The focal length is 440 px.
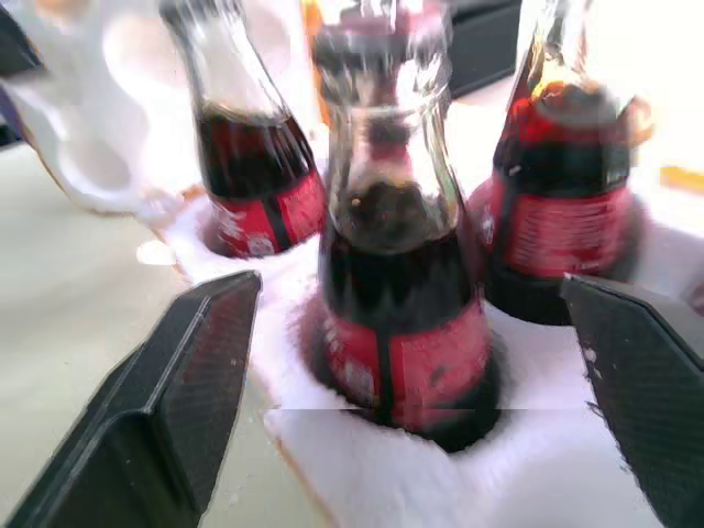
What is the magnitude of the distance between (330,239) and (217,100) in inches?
3.39

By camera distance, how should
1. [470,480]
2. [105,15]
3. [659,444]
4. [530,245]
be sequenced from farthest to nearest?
[105,15] → [530,245] → [470,480] → [659,444]

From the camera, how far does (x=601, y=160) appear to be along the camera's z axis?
0.445ft

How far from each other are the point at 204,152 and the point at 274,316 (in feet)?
0.25

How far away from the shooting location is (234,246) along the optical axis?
0.622 feet

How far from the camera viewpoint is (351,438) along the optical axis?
11.5cm

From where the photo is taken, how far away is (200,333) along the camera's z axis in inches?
2.65

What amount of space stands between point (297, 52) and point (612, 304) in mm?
287

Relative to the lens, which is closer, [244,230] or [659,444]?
[659,444]

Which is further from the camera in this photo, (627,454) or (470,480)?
(470,480)

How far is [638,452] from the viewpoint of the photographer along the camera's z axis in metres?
0.07

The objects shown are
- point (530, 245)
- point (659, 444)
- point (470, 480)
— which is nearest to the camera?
point (659, 444)

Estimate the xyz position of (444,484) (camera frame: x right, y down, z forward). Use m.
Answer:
(0.023, 0.053, 0.102)

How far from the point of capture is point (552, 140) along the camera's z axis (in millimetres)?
136

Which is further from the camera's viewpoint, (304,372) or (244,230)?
(244,230)

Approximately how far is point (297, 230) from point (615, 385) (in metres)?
0.13

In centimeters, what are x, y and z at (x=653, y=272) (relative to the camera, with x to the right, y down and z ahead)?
(11.1, 0.4, 15.5)

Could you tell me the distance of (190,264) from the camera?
7.52 inches

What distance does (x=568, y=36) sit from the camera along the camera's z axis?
124mm

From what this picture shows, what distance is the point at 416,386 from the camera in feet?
0.41

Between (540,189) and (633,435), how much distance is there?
8.8cm

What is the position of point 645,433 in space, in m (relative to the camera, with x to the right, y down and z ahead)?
(0.049, 0.028, 0.070)

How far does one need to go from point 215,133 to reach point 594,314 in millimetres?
147
